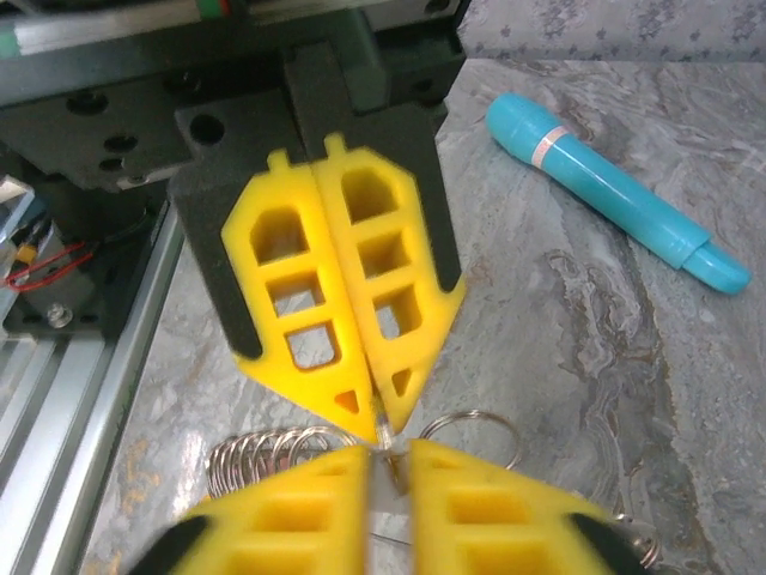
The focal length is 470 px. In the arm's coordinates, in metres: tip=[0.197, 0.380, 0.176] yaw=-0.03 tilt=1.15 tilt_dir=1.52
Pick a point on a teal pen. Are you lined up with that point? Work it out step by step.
Teal pen: at (611, 192)
Where the gripper would land if lowered vertically: below the picture
Error right in the picture ≈ 0.175 m
Error up in the picture ≈ 0.244 m
Picture right, in the arm's axes = (cos(yaw), sin(yaw)) = (cos(-0.03), sin(-0.03)) = (1.000, -0.030)
Picture up, in the arm's axes = (-sin(yaw), cos(yaw)) = (0.030, 1.000)
Move = error right × picture right + error up × picture up = 0.175 × (1.000, -0.030) + 0.244 × (0.030, 1.000) = (0.182, 0.239) m
Goal = tip + move = (0.197, 0.380) + (0.182, 0.239) = (0.379, 0.619) m
Distance to move = √(0.182² + 0.239²) = 0.300 m
Lined up (within 0.02 m)? 0.300 ≥ 0.02, so no
